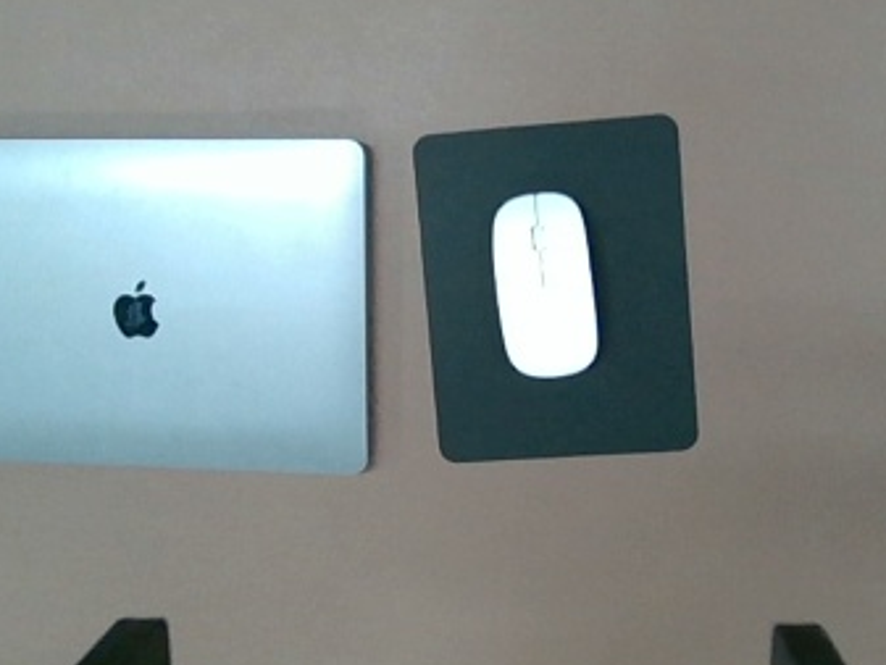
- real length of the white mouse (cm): 11.4
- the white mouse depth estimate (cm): 61.4
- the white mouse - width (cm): 5.5
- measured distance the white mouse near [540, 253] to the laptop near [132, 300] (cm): 26.6
